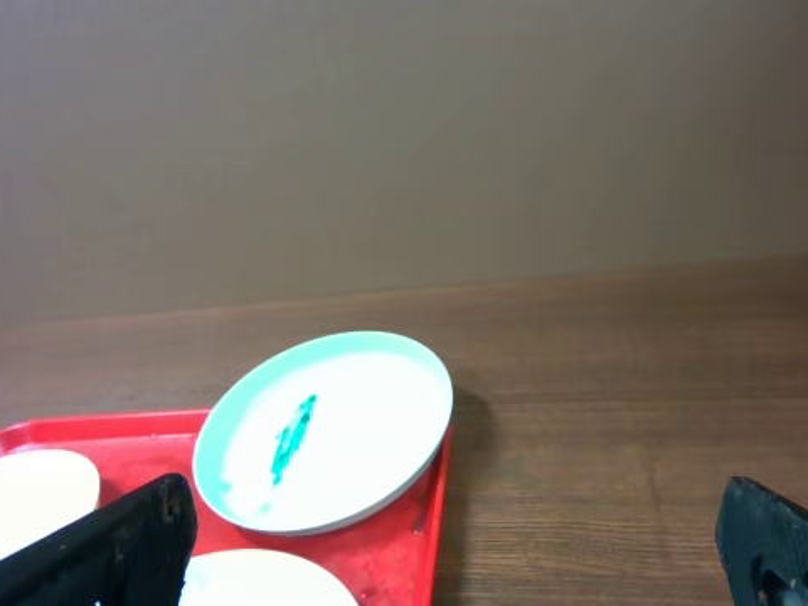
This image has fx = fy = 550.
<question>Based on this wrist cam shot, is the tray at (401, 559) left of where the TCP is now?</question>
<answer>Yep.</answer>
<question>Along the approach direction, how far is the tray at (401, 559) past the fingertips in inches? Reply in plain English.</question>
<answer>In the pointing direction, the distance still to close between the jaws and the tray at (401, 559) is 5.6 inches.</answer>
